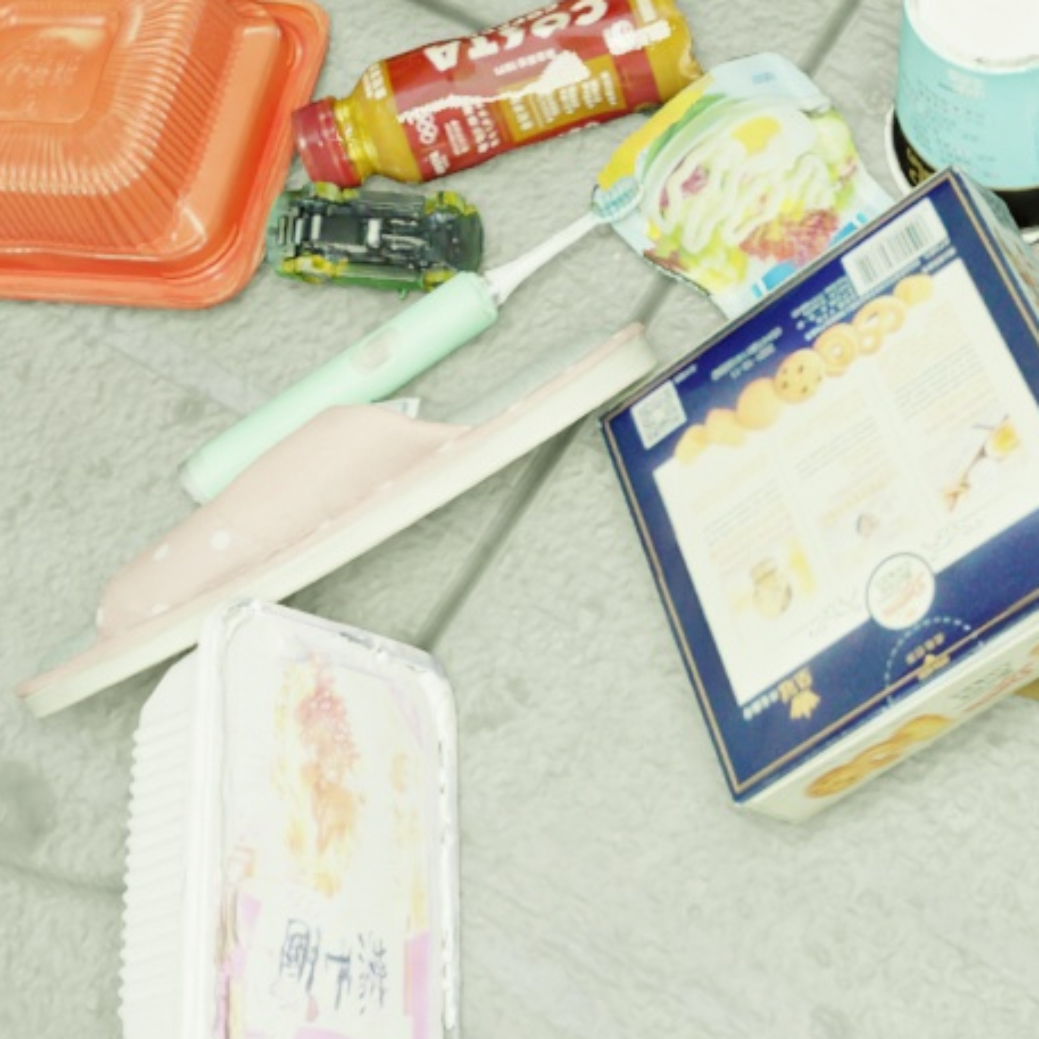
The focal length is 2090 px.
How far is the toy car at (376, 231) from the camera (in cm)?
89.2
